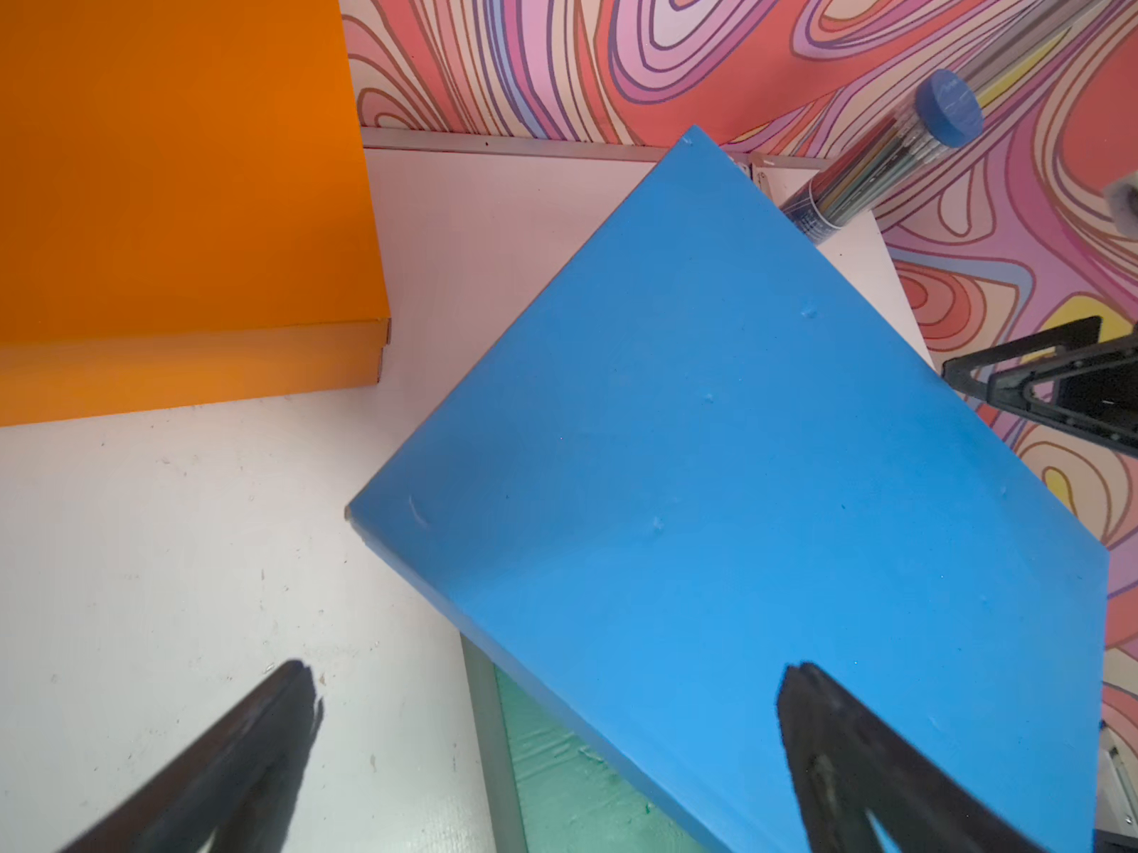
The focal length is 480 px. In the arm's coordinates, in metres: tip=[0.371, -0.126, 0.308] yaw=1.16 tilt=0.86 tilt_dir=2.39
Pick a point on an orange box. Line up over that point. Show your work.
Orange box: at (101, 185)
Spot straight below the gripper: (397, 618)
Offset right in the image ≈ -0.179 m
Offset up in the image ≈ 0.207 m
Image right, in the arm's axes = (cos(yaw), sin(yaw)) = (cos(1.16), sin(1.16)) = (0.399, 0.917)
Image up, in the arm's axes = (-sin(yaw), cos(yaw)) = (-0.917, 0.399)
Move = offset right × image right + offset up × image up = -0.179 × (0.399, 0.917) + 0.207 × (-0.917, 0.399) = (-0.261, -0.082) m
New position = tip + move = (0.371, -0.126) + (-0.261, -0.082) = (0.110, -0.208) m
Distance to move = √((-0.261)² + (-0.082)²) = 0.274 m
Lined up before moving (within 0.02 m)? 0.274 ≥ 0.02, so no
